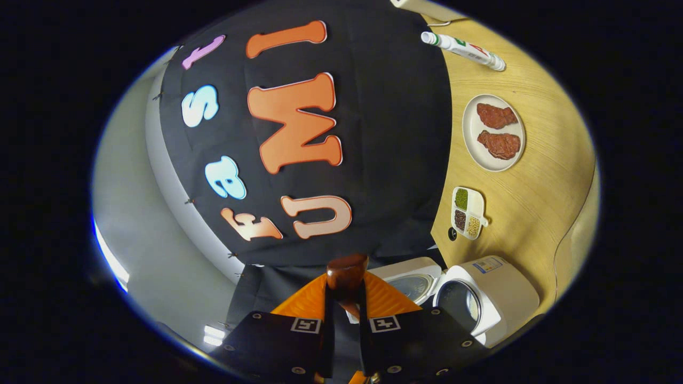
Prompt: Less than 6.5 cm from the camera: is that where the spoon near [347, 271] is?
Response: No.

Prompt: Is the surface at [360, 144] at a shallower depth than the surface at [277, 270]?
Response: Yes.

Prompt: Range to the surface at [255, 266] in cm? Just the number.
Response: 96.7

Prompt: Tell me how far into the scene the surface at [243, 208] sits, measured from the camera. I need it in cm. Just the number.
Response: 67.5

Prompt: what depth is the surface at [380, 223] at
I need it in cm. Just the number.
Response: 79.5

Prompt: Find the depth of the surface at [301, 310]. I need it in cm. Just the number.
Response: 7.8

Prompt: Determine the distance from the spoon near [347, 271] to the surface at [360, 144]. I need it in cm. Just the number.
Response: 53.4

